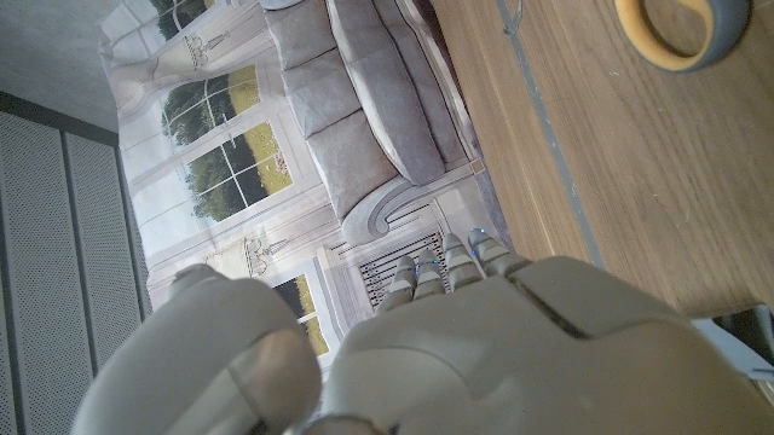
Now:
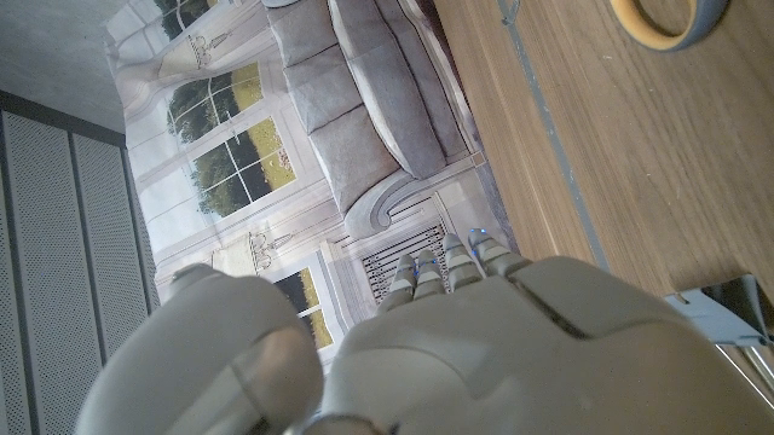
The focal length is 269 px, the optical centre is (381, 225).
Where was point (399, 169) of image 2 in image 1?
[398, 175]
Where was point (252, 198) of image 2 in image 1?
[247, 203]
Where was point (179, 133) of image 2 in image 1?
[174, 135]
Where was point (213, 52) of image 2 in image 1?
[210, 53]
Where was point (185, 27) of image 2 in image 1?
[182, 27]
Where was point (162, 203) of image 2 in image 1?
[156, 206]
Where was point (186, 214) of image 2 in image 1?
[181, 218]
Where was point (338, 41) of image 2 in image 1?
[336, 45]
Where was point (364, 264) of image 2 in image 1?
[361, 271]
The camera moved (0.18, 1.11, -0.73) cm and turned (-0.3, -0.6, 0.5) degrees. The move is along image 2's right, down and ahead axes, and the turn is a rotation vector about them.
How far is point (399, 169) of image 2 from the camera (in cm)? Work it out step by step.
Same point in image 1: (398, 175)
Lens distortion: small
Corrected for the turn = (398, 175) rotated by (0.3, 0.6, -0.5) degrees = (400, 173)
Shift in y = 173 − 169 = 4 px, too small to triangulate
Depth ≈ 62.6 cm
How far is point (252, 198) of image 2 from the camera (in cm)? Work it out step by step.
Same point in image 1: (247, 203)
Lens distortion: small
Corrected for the turn = (247, 203) rotated by (0.3, 0.6, -0.5) degrees = (250, 203)
Shift in y = 203 − 198 = 5 px, too small to triangulate
Depth ≈ 68.4 cm
